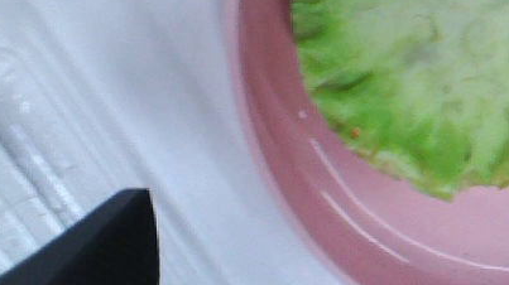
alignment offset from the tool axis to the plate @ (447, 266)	right 4 centimeters, down 8 centimeters
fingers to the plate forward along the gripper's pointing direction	9 centimeters
